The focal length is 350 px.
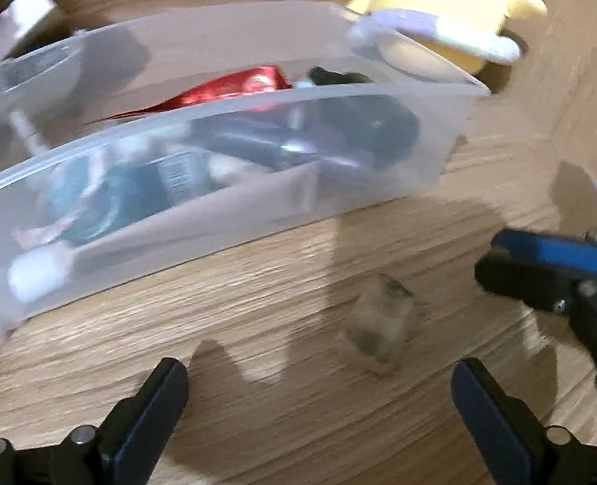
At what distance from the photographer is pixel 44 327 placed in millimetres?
125

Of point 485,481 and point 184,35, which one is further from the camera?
point 184,35

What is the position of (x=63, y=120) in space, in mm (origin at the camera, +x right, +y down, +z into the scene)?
(-171, -91, 203)

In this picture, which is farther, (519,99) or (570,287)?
(519,99)

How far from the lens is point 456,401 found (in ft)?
0.321

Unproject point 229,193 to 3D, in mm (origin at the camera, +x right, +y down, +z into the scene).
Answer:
(-27, -19, 134)

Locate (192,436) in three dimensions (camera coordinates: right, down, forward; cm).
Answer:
(-3.8, 6.8, 10.6)

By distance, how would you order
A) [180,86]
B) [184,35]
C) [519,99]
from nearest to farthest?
[184,35] < [180,86] < [519,99]

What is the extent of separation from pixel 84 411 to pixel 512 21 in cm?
47.8

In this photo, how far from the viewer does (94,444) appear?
6.1 cm

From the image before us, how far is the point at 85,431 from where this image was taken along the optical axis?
0.213 ft

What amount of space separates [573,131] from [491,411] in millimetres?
337

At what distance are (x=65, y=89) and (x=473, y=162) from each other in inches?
11.67

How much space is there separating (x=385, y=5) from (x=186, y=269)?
0.300m

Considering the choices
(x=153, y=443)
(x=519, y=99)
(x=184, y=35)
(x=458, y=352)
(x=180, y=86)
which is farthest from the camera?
(x=519, y=99)

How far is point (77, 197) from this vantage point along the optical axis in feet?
0.325

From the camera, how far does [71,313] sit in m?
0.132

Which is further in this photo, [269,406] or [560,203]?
[560,203]

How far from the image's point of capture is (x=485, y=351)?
0.135 metres

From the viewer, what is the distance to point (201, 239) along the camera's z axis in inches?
5.81

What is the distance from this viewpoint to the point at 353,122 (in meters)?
0.131

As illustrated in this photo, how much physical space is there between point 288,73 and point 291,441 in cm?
26.3

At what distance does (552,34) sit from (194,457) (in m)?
0.437
